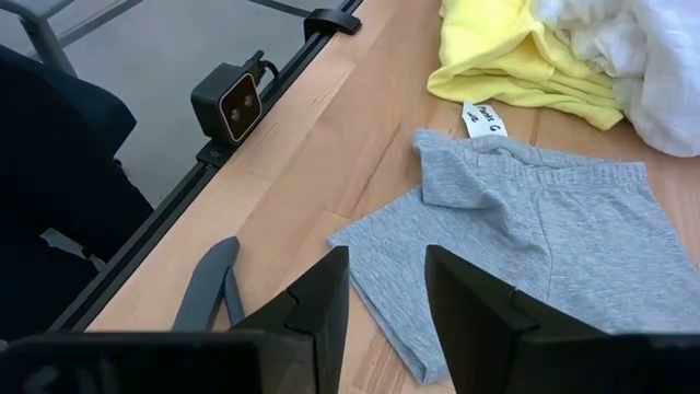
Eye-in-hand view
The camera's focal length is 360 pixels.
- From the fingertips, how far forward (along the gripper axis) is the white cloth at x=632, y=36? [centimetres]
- 22.3 centimetres
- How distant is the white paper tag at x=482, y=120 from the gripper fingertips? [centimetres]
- 26.0 centimetres
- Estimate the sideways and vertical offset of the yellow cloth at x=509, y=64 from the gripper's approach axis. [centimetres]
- Right: 13.4 centimetres, then up: 5.9 centimetres
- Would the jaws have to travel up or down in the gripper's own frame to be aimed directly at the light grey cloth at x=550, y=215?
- Down
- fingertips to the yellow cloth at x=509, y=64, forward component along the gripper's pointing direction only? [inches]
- 9.8 inches
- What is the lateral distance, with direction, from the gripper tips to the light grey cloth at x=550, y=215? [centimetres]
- Right: 14.5 centimetres
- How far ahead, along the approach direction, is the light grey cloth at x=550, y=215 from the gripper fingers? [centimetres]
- 15.8 centimetres
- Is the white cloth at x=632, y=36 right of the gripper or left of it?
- Right
